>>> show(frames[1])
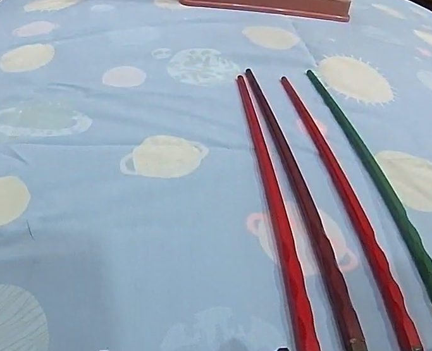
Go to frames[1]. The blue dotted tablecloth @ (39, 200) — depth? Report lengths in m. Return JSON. {"value_m": 0.173}
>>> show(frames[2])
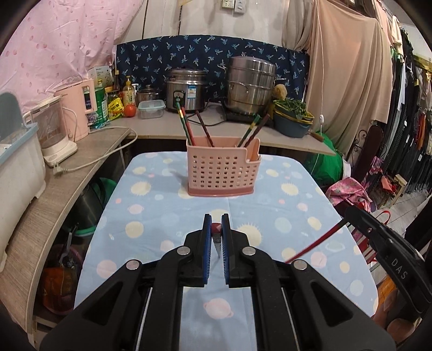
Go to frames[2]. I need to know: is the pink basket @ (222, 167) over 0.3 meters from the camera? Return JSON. {"value": true}
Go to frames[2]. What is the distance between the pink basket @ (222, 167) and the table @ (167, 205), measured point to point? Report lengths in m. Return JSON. {"value_m": 0.169}
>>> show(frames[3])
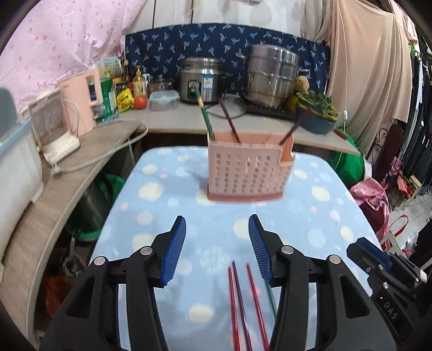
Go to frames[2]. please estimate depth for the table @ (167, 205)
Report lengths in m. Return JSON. {"value_m": 0.405}
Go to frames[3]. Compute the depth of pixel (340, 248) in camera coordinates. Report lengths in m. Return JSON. {"value_m": 0.265}
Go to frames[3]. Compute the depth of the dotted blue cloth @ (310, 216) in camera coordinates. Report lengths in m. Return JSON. {"value_m": 0.341}
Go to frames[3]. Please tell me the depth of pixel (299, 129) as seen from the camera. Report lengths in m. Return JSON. {"value_m": 0.708}
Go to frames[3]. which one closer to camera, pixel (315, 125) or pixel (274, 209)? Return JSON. {"value": "pixel (274, 209)"}
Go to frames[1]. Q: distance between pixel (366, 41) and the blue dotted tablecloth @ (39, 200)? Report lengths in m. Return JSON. {"value_m": 0.335}
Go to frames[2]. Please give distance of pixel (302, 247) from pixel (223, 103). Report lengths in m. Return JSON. {"value_m": 1.137}
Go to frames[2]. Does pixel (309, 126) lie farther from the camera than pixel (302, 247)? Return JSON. {"value": true}
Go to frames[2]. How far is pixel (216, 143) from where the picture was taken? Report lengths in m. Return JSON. {"value_m": 0.427}
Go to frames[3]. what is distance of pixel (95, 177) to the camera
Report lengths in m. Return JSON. {"value_m": 0.501}
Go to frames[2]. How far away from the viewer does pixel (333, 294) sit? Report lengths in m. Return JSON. {"value_m": 0.041}
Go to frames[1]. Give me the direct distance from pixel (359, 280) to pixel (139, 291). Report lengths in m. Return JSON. {"value_m": 0.096}
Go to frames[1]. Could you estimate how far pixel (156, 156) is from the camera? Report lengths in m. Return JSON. {"value_m": 0.202}
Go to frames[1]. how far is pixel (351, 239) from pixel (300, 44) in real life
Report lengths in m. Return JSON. {"value_m": 0.208}
